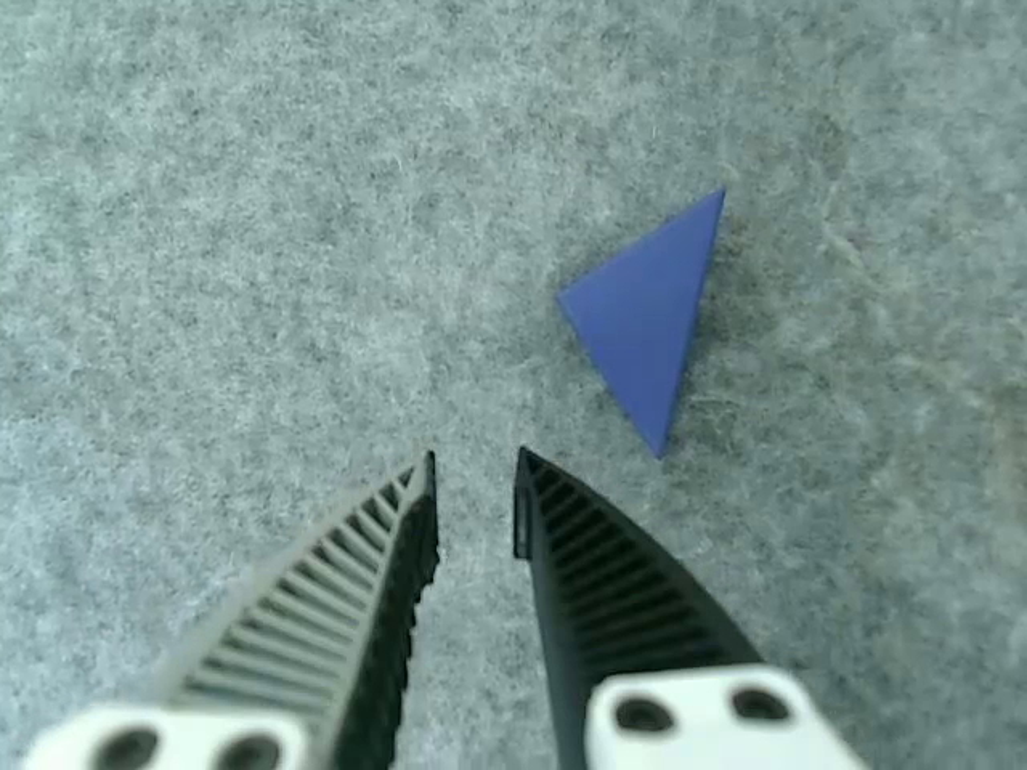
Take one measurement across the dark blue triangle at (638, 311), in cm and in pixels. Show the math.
True size ≈ 3.3 cm
Edge pixels: (561, 293), (694, 324)
Apparent size = √((694 - 561)² + (324 - 293)²) = 137 px
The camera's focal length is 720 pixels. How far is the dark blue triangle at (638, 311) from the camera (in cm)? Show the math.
Depth = focal length × true size / apparent size = 720 × 3.3 / 137 = 17.3 cm
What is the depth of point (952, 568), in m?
0.184
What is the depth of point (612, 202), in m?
0.186
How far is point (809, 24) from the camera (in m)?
0.186
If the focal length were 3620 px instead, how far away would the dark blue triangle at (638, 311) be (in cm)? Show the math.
Depth = focal length × true size / apparent size = 3620 × 3.3 / 137 = 87.2 cm
